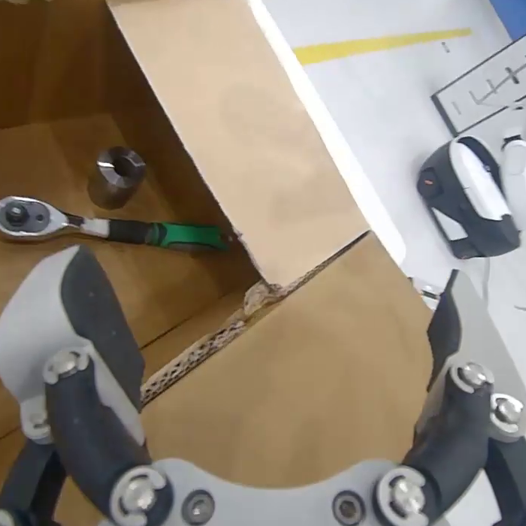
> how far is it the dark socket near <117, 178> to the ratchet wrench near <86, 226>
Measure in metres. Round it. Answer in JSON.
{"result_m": 0.05}
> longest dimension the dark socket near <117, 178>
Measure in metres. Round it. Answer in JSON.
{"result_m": 0.06}
